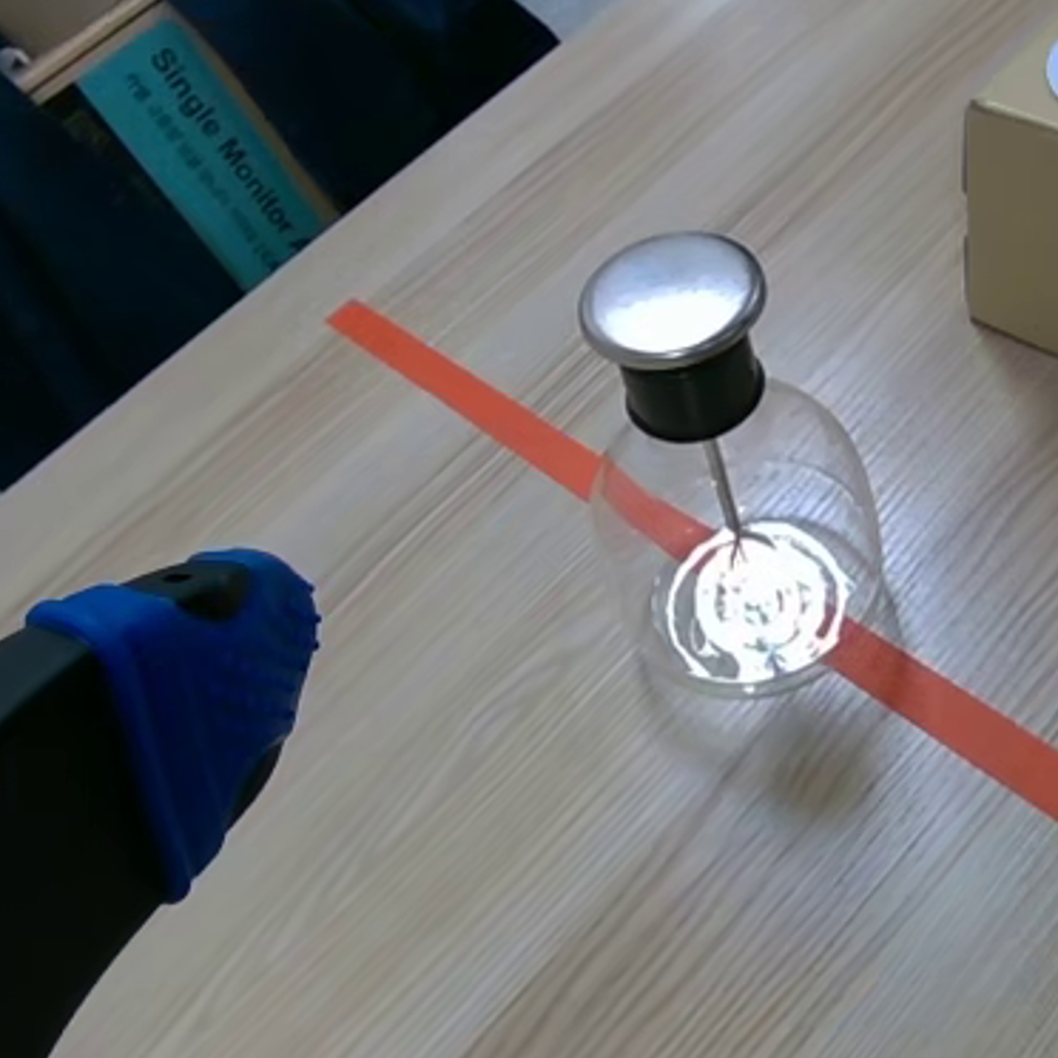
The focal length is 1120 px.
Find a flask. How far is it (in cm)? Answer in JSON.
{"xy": [732, 501], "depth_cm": 33.6}
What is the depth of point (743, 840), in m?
0.36
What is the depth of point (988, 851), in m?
0.34
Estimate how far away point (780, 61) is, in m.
0.60
